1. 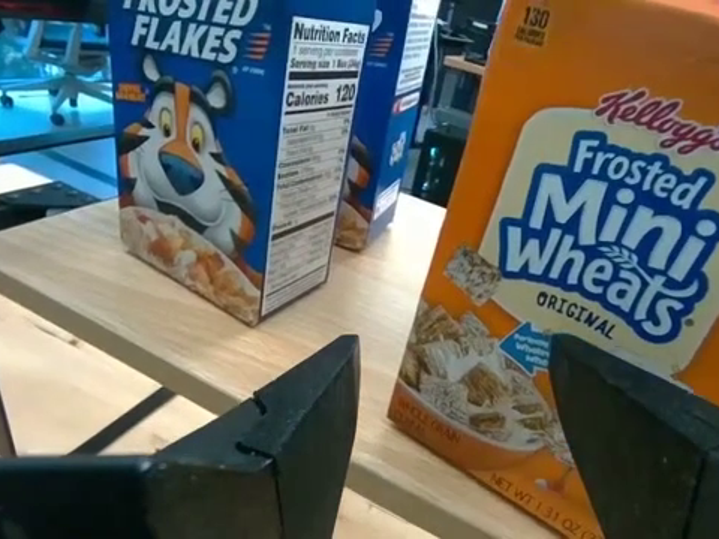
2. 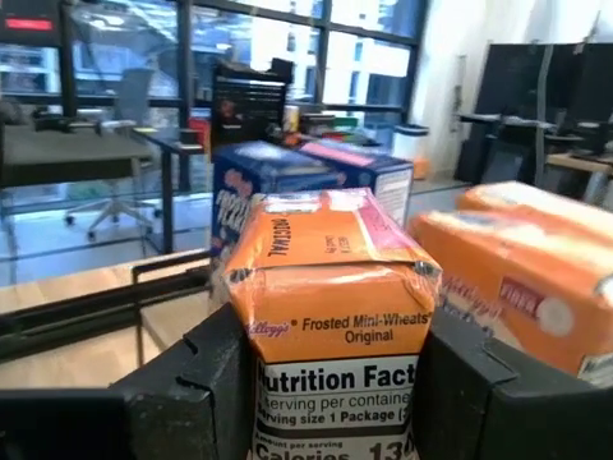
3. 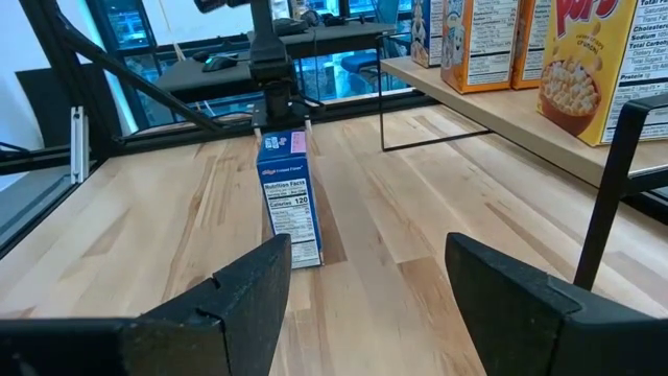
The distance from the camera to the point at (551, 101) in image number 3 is 21.7cm.
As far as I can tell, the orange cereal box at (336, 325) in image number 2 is 7.6cm from the camera.
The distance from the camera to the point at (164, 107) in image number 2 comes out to 347.7cm.
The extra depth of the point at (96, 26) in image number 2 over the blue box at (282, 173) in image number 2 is 282.2cm.
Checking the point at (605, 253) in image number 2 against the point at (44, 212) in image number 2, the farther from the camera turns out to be the point at (44, 212) in image number 2.
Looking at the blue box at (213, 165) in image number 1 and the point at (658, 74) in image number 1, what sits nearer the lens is the point at (658, 74) in image number 1.
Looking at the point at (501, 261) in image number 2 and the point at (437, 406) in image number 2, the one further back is the point at (501, 261) in image number 2.
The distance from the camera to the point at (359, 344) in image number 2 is 7.7cm.
